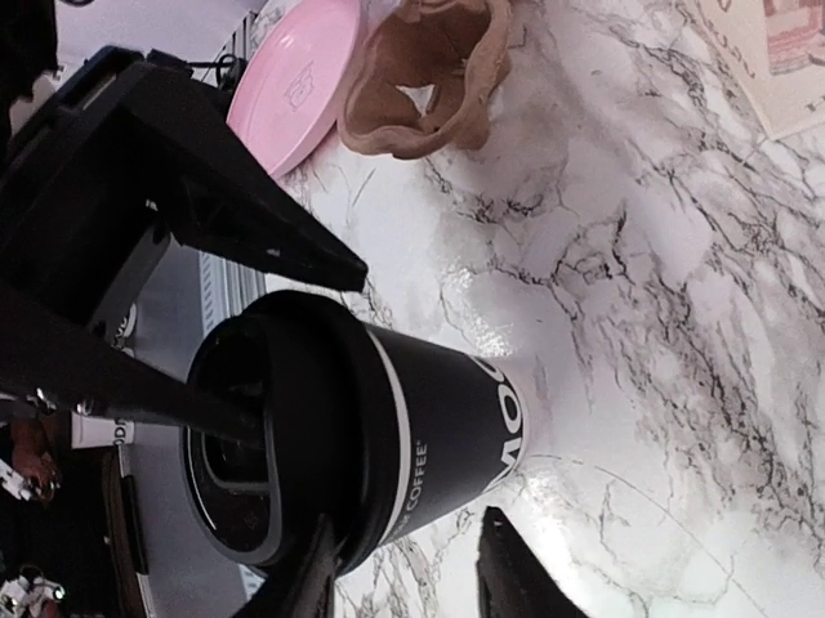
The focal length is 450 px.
lateral offset of the brown cup carrier at (445,45) from the gripper fingers? Give it in cm. Answer in a sentence.
=> Measured sideways from the fingers, the position of the brown cup carrier at (445,45) is 2.5 centimetres to the right.
How far must I push the gripper forward so the fingertips line up with the brown cup carrier at (445,45)? Give it in cm. Answer in a sentence.
=> Depth-wise, along the approach, the brown cup carrier at (445,45) lies in front of the fingers by 20.6 centimetres.
